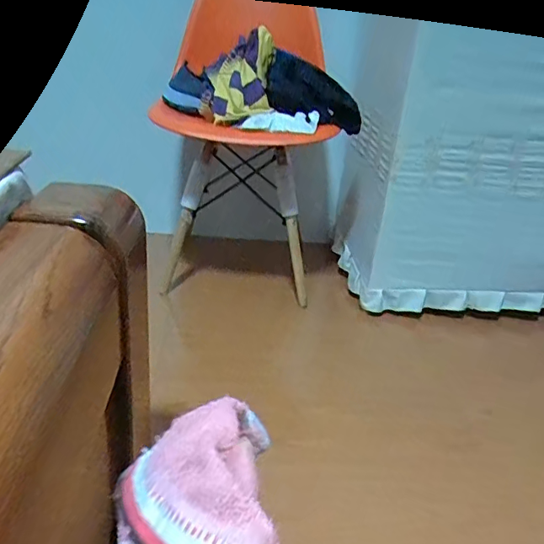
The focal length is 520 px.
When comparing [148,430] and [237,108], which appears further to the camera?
[237,108]

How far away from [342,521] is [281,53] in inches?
42.74

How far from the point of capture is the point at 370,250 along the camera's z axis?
1.535m

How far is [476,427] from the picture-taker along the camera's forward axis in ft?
3.128

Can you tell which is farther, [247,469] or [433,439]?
[433,439]

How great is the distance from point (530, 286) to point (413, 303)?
301 millimetres

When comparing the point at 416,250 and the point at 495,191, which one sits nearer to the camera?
the point at 495,191

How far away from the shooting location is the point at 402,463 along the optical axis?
0.862 meters

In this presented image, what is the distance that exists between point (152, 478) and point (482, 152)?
117.8 cm

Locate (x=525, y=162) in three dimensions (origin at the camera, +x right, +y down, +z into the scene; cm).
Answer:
(56.8, -24.6, 115.9)

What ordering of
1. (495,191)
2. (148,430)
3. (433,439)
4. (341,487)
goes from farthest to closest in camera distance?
(495,191) > (433,439) > (341,487) > (148,430)

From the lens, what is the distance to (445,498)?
79.3 cm

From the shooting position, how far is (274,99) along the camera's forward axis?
1356 millimetres

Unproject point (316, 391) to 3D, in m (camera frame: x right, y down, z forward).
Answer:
(0.088, 0.237, 1.027)

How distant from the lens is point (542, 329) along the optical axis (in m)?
1.316

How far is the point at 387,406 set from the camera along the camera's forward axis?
988 millimetres

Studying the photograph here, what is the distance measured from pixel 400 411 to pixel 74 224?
0.707m

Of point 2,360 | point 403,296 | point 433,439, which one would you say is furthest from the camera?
point 403,296

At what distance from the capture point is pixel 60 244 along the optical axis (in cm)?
45.6

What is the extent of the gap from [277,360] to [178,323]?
0.345 m

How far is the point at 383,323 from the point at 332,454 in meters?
0.457

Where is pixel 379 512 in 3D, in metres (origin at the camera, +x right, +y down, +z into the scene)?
(0.161, 0.360, 0.774)

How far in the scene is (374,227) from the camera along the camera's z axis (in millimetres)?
1433
